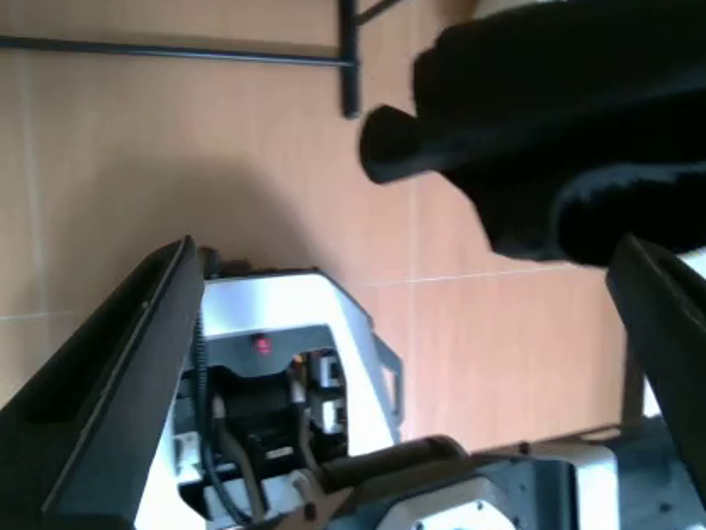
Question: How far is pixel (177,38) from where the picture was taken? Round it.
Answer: 44 in

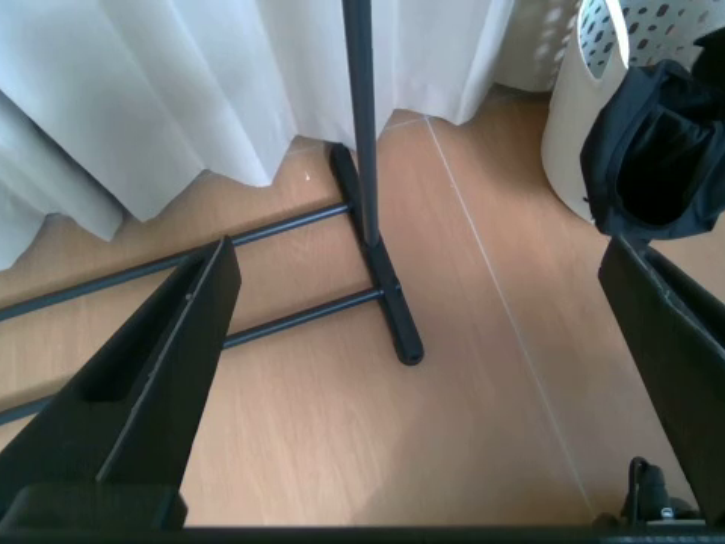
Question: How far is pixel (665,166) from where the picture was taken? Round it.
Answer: 21 in

